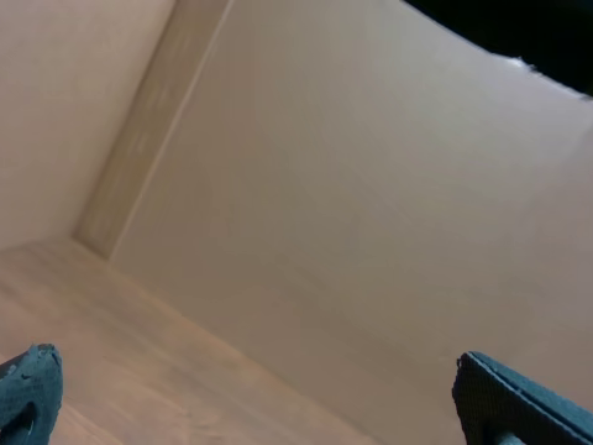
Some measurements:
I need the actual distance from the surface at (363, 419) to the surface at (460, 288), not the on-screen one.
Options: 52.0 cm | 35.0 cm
35.0 cm
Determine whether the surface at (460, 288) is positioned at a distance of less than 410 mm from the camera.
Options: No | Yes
No
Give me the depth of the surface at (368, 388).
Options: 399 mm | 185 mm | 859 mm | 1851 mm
859 mm
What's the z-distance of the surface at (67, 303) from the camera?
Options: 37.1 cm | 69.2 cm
69.2 cm
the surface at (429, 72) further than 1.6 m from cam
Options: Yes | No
No
